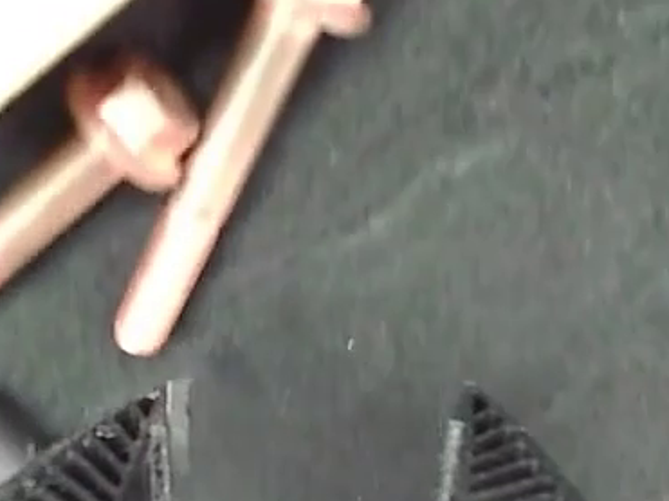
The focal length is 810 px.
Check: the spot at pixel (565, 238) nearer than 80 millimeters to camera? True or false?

False.

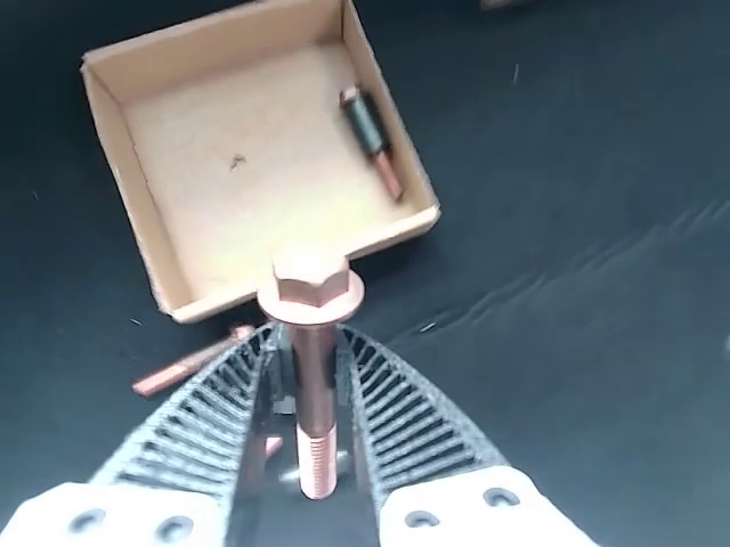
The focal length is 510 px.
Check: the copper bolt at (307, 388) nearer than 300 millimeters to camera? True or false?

True.

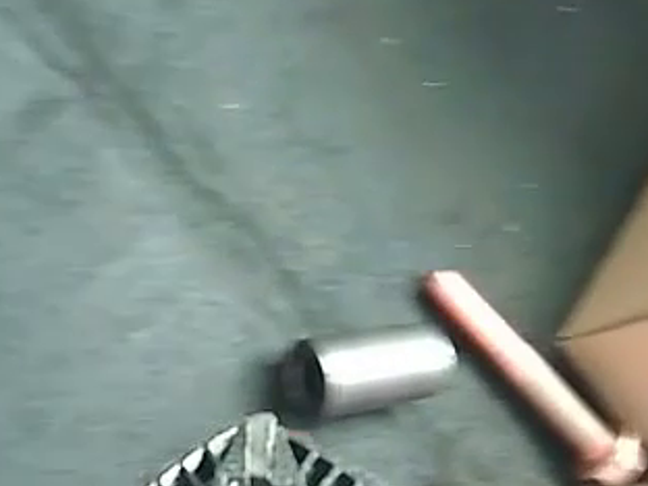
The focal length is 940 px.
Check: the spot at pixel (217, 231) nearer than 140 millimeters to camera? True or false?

False.

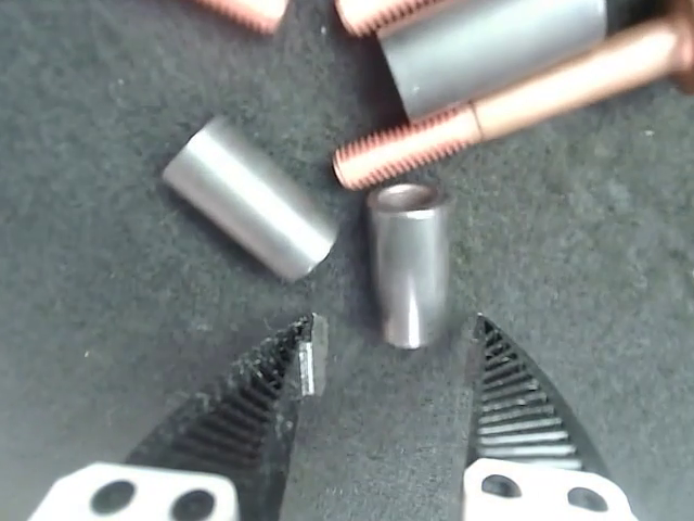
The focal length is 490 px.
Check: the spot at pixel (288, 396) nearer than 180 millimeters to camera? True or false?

True.

